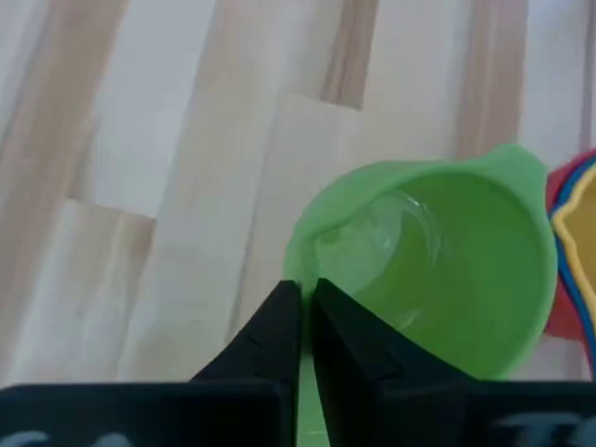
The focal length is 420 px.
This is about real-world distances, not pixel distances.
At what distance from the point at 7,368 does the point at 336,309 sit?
0.159 meters

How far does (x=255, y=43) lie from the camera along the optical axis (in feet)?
0.713

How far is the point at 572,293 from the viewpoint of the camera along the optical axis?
16.1 cm

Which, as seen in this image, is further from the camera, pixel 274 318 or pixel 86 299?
pixel 86 299

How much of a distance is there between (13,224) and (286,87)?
0.146 m

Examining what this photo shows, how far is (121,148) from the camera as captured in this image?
0.193 metres

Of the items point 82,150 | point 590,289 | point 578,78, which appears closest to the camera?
point 590,289

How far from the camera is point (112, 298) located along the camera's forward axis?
0.180 meters

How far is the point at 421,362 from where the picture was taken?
65 mm

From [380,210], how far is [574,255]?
82 mm

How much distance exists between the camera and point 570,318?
0.550ft

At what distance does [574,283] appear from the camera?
161 mm

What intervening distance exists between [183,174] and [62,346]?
3.66 inches

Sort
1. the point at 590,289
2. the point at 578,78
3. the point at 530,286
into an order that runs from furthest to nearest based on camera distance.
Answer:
the point at 578,78 > the point at 590,289 > the point at 530,286

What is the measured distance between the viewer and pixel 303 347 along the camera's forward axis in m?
0.094

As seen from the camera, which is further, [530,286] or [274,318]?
[530,286]

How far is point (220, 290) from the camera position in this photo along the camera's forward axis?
0.189 m

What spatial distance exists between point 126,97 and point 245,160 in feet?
0.216

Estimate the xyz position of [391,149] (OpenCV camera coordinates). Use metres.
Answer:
(0.047, -0.038, 0.220)

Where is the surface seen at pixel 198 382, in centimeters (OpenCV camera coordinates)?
(-0.9, 1.4, 3.5)

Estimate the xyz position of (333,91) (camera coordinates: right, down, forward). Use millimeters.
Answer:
(18, -69, 220)

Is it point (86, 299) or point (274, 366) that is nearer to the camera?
point (274, 366)
